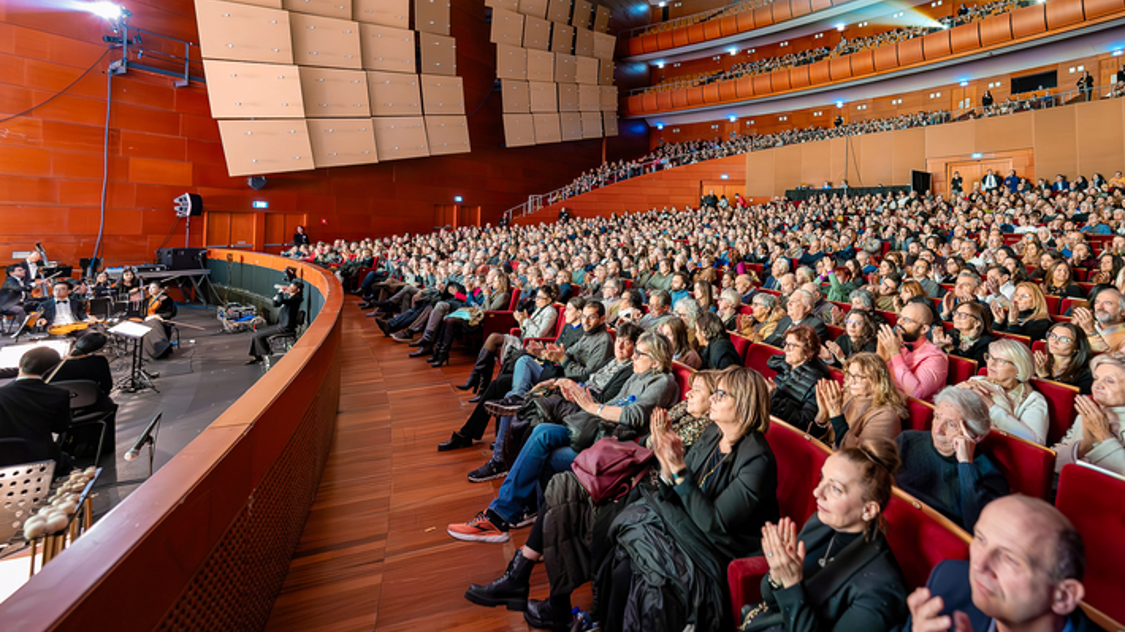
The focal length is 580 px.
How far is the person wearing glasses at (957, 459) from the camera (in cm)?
153.3
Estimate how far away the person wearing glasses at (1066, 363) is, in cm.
220.3
